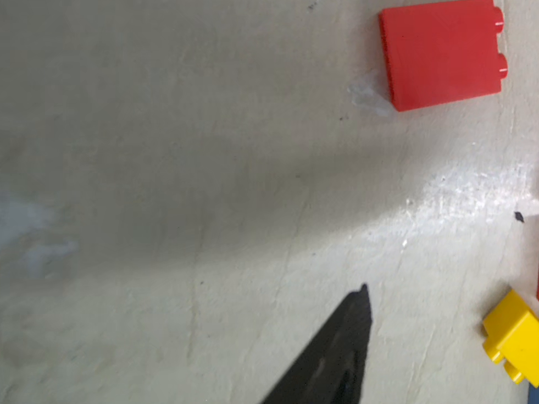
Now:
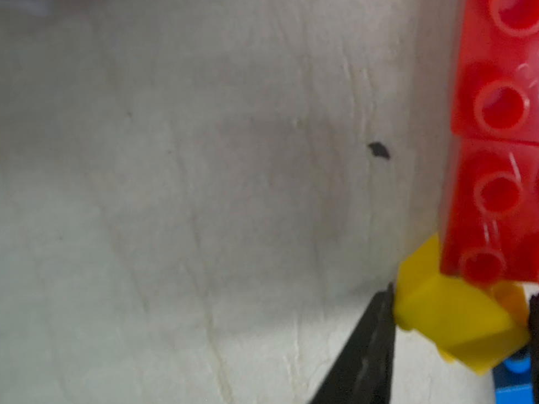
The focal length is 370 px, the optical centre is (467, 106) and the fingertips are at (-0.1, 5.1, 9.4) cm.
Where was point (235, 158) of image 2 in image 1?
[446, 212]
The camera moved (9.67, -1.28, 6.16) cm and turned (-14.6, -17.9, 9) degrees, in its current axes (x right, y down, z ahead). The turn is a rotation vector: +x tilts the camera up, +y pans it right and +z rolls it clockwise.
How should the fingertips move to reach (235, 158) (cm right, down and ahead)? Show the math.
Same point in image 1: (446, 212)
Lens distortion: small
With the camera's turn undone = (446, 212) rotated by (14.6, 17.9, -9) degrees = (572, 109)
Disparity in x = 572 − 235 = 337 px
Pixels from centre = 572 − 467 = 105 px
Depth = (focal length × move right − pixels from centre × move ahead) ÷ disparity = (370 × 9.67 − 105 × 6.16) ÷ 337 = (3577.9 − 646.8) ÷ 337 = 2931.1 ÷ 337 = 8.7 cm
Right of the camera = (x − centre x) × depth ÷ focal length = (235 − 467) × 8.7 ÷ 370 = -5.5 cm
Down from the camera = (y − centre y) × depth ÷ focal length = (158 − 106) × 8.7 ÷ 370 = 1.2 cm
Offset = (right, down, depth) − fingertips = (-5.5, 1.2, 8.7) − (-0.1, 5.1, 9.4) = (-5.4, -3.9, -0.7) cm
Is that point where the fingertips would close? no
